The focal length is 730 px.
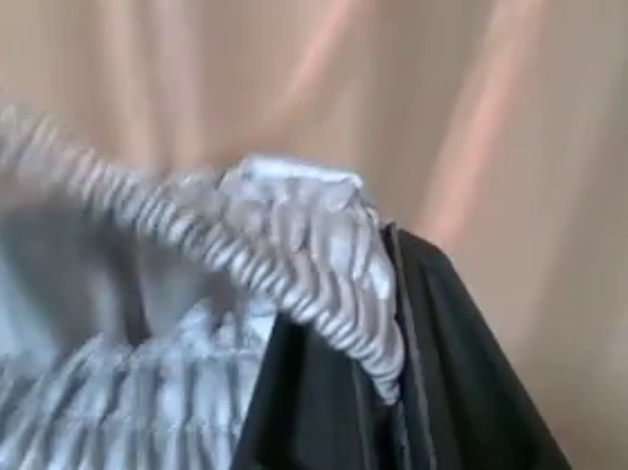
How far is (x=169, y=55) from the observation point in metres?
0.665

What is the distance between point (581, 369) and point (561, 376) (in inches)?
1.05

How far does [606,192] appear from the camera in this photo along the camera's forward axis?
61.2cm

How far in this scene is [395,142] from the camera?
0.688m

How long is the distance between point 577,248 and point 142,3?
0.435 m

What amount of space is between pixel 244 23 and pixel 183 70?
0.261 ft

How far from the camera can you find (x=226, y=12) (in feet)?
2.036

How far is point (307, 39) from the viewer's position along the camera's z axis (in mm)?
621

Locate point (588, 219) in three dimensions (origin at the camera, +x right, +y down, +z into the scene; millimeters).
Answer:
(238, -13, 634)

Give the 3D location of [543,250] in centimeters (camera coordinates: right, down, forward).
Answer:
(21.1, 1.5, 67.3)

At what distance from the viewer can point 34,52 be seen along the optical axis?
771mm

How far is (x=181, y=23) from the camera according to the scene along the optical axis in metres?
0.644

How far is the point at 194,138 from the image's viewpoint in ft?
2.335

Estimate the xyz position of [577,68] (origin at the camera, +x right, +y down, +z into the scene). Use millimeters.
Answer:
(198, -124, 557)

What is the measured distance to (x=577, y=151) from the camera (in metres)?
0.598

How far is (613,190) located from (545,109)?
91mm
